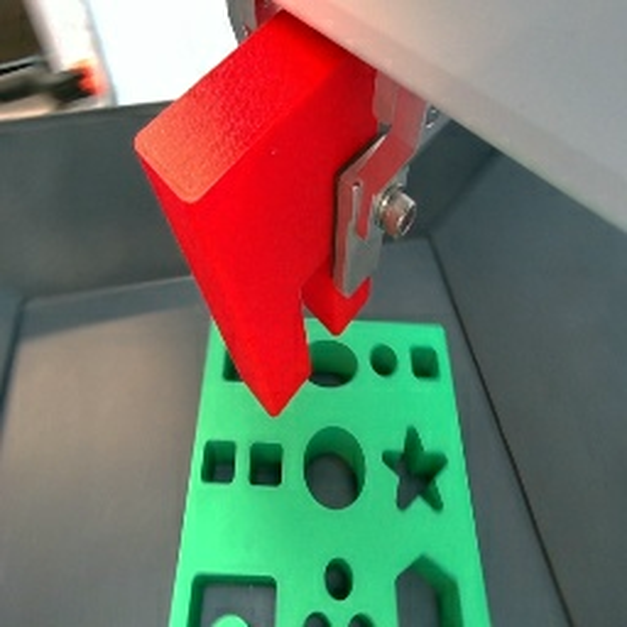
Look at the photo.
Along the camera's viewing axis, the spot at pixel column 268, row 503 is 30.2 centimetres out.
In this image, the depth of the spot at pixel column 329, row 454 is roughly 36.8 centimetres.
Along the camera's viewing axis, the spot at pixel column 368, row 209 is 12.2 centimetres out.
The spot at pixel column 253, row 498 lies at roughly 30.3 centimetres from the camera.
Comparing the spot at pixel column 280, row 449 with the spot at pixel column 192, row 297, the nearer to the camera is the spot at pixel column 280, row 449.
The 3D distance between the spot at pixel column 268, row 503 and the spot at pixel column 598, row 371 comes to 30.0 centimetres.
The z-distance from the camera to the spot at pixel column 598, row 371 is 33.4 centimetres.
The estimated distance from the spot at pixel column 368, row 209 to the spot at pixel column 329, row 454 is 27.6 centimetres.
